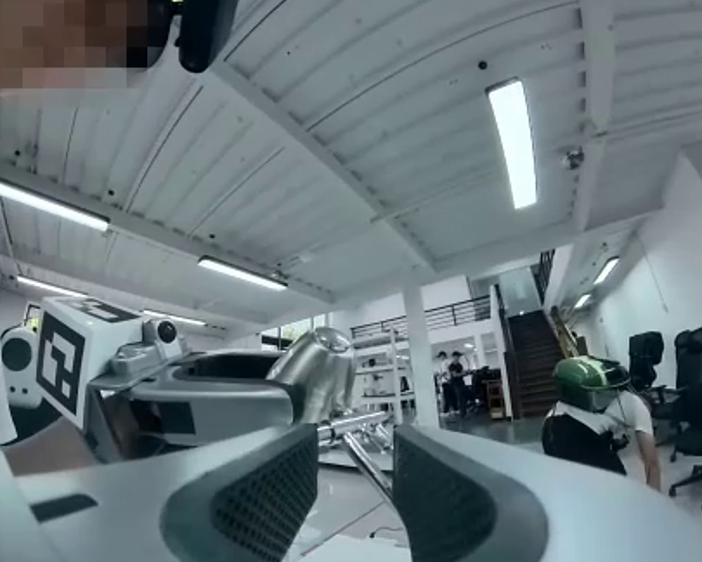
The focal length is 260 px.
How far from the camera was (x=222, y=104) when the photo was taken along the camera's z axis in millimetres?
1521

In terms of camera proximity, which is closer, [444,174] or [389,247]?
[444,174]

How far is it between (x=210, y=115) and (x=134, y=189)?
124.3 centimetres

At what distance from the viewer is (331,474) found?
3089mm

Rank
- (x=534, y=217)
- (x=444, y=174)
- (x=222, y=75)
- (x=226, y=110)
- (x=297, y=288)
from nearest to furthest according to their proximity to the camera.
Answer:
(x=222, y=75) < (x=226, y=110) < (x=444, y=174) < (x=534, y=217) < (x=297, y=288)

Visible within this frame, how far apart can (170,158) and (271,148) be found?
34.80 inches

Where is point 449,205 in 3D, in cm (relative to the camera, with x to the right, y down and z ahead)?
(104.2, -80.5, 263.0)

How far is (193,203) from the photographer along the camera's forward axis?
7.826ft

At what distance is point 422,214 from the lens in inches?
108.99

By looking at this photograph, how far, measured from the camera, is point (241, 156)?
1.96 m

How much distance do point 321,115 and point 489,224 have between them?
2.32 meters

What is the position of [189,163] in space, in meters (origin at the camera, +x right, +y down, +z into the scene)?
(-1.364, -1.001, 1.939)

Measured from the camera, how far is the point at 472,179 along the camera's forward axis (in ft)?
7.44

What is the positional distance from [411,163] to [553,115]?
1.24 metres

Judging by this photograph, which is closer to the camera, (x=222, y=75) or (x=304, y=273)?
(x=222, y=75)

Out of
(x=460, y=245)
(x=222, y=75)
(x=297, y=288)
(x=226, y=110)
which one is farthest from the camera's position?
(x=297, y=288)

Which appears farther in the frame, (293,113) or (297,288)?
(297,288)

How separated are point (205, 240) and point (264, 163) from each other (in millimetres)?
1496

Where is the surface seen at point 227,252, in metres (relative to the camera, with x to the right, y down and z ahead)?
(-1.621, -0.384, 3.279)

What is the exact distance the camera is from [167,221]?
8.452ft

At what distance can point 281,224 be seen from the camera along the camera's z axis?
9.321 ft

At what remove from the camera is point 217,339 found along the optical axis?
568.5cm

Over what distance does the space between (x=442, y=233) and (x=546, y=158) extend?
4.726 feet
